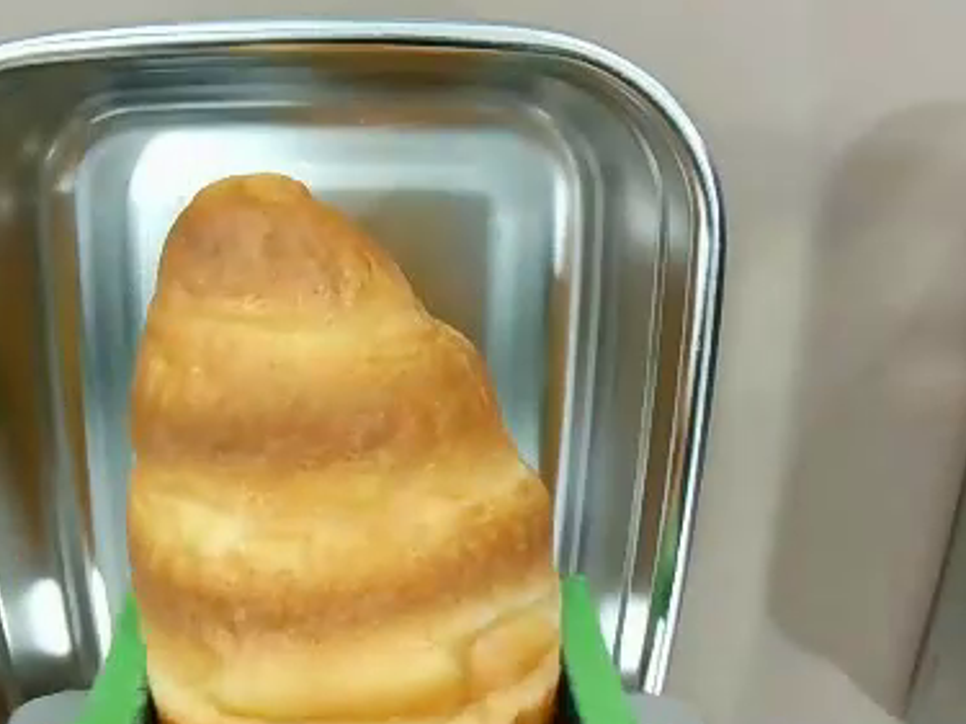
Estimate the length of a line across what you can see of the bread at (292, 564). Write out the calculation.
Real span: about 5.1 cm
Edges: (132, 564), (549, 564)
Apparent span = 549 - 132 = 417 px
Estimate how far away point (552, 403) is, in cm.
19.0
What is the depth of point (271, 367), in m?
0.104
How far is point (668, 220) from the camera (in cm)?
13.6
